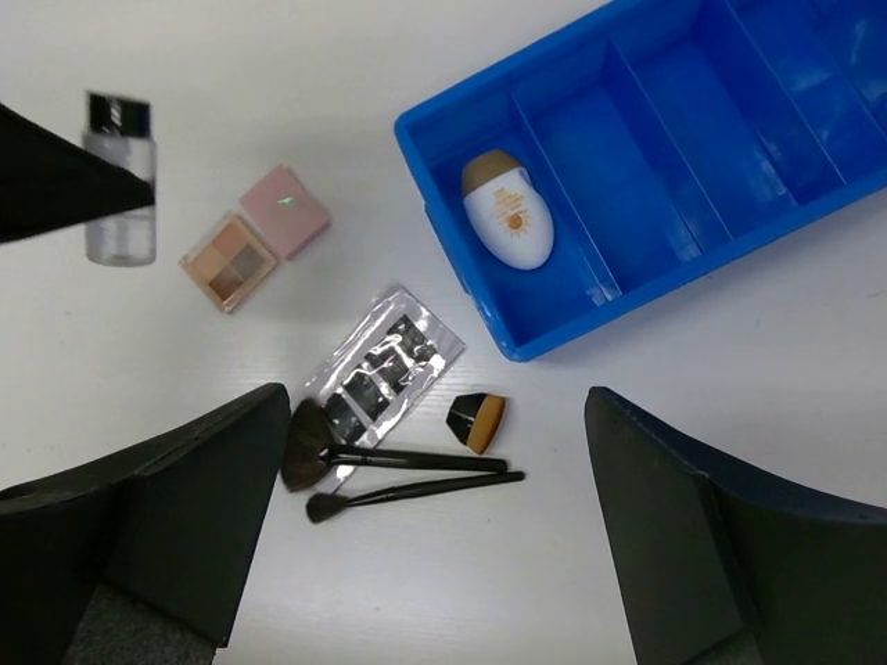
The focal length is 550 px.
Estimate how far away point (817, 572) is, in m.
0.05
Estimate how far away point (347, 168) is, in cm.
48.2
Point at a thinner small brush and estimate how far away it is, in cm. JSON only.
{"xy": [322, 506], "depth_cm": 43.8}
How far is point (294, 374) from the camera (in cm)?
46.7
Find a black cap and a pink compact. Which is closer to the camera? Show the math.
Black cap: at (121, 117), depth ≈ 27.2 cm
Pink compact: at (279, 204), depth ≈ 48.1 cm
Compare the depths: 27.2 < 48.1
Closer to the camera: black cap
